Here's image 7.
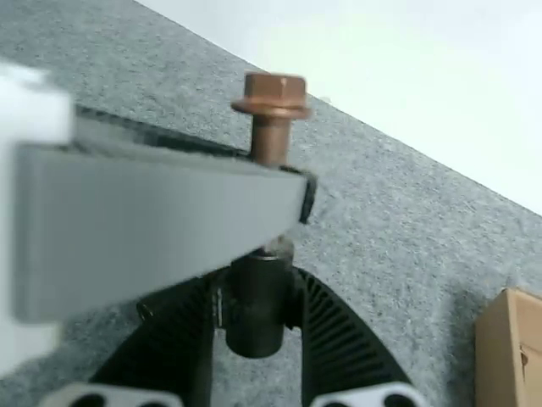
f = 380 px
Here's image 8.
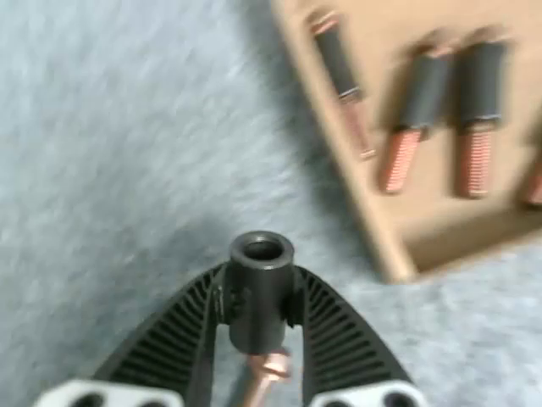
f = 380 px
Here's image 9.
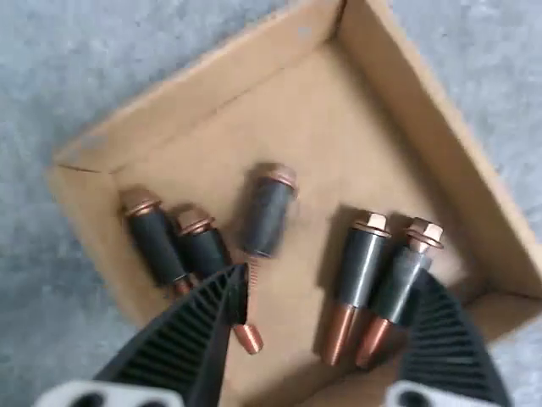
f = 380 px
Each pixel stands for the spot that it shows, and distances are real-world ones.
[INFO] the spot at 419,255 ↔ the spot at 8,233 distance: 0.207 meters
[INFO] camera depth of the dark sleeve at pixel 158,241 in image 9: 0.178 meters
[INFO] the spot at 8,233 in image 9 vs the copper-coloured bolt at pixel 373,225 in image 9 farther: The spot at 8,233 in image 9
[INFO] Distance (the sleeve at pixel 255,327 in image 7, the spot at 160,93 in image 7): 0.314 meters
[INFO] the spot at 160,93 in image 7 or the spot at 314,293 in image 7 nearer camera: The spot at 314,293 in image 7
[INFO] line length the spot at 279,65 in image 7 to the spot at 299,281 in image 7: 0.398 meters
